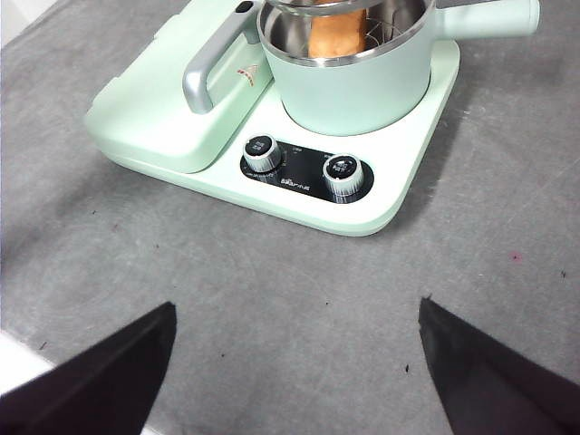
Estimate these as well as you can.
Between the surface at x=490, y=411 and the steamer near x=354, y=85, what's closest to the camera?
Answer:
The surface at x=490, y=411
how far away is the surface at x=367, y=360 from the camera in this shot
Answer:
12.9 inches
Say the depth of the potato near x=337, y=32.
Answer:
13.7 inches
Measure the potato near x=337, y=32 to the steamer near x=354, y=85, straight line.
Answer:
2.0 inches
How much distance separates the camera from the surface at x=425, y=306?
Answer:
4.7 inches
Which has more distance from the camera: the surface at x=484, y=204 or the surface at x=75, y=390?
Answer:
The surface at x=484, y=204
Let me know the depth of the surface at x=470, y=197.
Answer:
15.2 inches
